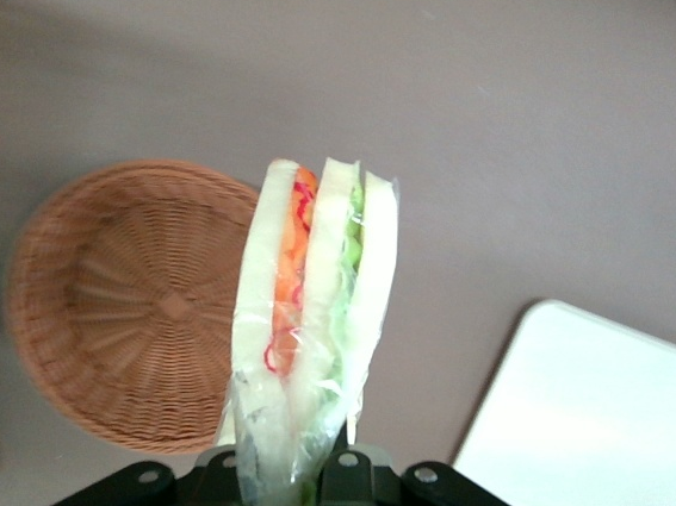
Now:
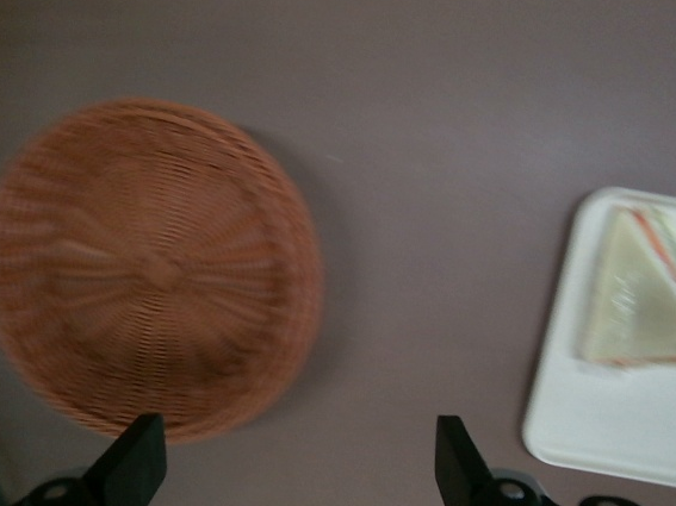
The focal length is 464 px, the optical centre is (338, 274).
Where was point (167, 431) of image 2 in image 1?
[160, 443]
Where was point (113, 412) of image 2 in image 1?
[111, 420]
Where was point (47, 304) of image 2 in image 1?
[62, 315]
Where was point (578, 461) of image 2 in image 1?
hidden
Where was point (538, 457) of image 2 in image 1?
hidden
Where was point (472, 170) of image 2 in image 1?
[452, 264]
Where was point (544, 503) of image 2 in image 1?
on the gripper
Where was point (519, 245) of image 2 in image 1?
[475, 329]
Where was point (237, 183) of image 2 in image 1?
hidden
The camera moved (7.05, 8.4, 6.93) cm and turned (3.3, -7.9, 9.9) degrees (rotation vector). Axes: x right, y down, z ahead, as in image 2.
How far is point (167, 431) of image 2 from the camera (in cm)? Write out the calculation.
In image 1: (160, 443)
Lens distortion: small
With the camera's turn undone = (160, 443) rotated by (-3.3, 7.9, -9.9) degrees = (259, 489)
Disparity in x = 259 - 167 = 92 px
Pixels from centre = 259 - 338 = -79 px
Depth = (focal length * move right - pixels from centre * move ahead) / disparity = (464 * 7.05 - (-79) * 6.93) / 92 = (3271.2 - (-547.47)) / 92 = 3818.67 / 92 = 41.5 cm
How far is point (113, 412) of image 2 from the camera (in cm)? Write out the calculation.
In image 1: (111, 420)
Lens distortion: small
With the camera's turn undone = (111, 420) rotated by (-3.3, 7.9, -9.9) degrees = (211, 472)
Disparity in x = 211 - 113 = 98 px
Pixels from centre = 211 - 338 = -127 px
Depth = (focal length * move right - pixels from centre * move ahead) / disparity = (464 * 7.05 - (-127) * 6.93) / 98 = (3271.2 - (-880.11)) / 98 = 4151.31 / 98 = 42.4 cm
